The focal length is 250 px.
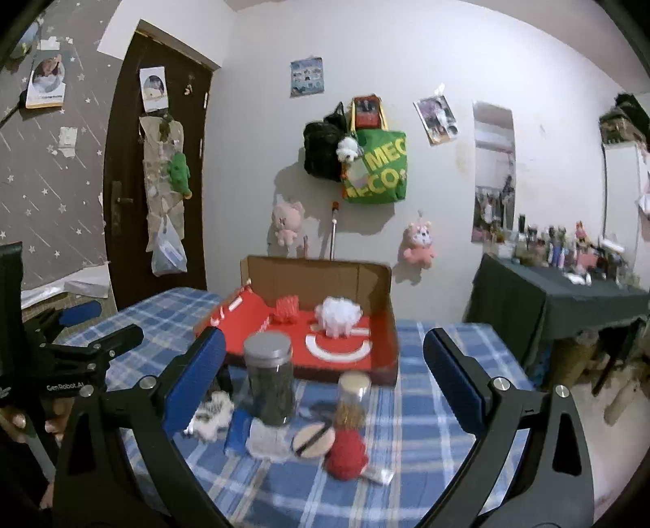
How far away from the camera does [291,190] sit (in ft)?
4.757

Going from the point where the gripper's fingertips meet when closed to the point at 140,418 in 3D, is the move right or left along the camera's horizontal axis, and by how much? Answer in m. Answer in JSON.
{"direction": "left", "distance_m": 0.053}

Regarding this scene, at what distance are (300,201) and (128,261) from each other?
103.3 centimetres

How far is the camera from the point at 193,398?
0.073 meters

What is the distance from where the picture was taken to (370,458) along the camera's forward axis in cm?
22.7

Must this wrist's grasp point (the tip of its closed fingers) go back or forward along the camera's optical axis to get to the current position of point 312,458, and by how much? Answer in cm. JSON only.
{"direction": "forward", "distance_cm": 10.0}

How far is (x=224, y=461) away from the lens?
0.685 feet

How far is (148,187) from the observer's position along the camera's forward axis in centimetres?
104.8

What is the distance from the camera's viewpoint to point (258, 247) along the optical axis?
5.203 ft

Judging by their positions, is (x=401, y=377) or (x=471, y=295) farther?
(x=471, y=295)

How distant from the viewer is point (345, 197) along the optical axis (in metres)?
1.232

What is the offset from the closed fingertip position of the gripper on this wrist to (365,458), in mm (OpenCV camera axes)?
(45, 182, 78)

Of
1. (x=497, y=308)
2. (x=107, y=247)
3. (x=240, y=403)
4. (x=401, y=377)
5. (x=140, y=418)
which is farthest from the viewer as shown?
(x=497, y=308)

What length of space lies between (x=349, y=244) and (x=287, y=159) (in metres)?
0.631

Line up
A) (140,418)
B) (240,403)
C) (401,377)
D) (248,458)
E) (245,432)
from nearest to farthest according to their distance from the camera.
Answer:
(140,418)
(248,458)
(245,432)
(240,403)
(401,377)

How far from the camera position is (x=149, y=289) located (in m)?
1.158

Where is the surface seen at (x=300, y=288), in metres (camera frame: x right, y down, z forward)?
(-0.055, 0.074, 0.620)

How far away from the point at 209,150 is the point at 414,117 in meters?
1.348

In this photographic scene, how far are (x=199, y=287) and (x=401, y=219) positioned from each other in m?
1.437

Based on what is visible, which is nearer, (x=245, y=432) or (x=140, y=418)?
(x=140, y=418)

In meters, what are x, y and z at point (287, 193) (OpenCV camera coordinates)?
(-0.210, -0.394, 1.460)

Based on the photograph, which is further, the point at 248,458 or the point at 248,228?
the point at 248,228

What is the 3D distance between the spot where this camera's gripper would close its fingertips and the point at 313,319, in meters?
0.471

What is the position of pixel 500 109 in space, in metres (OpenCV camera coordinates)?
(1.095, -0.921, 1.038)

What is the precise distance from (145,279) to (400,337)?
129.9 cm

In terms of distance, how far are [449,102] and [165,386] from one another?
64.30 inches

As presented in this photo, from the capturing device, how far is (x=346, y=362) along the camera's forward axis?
16.82 inches
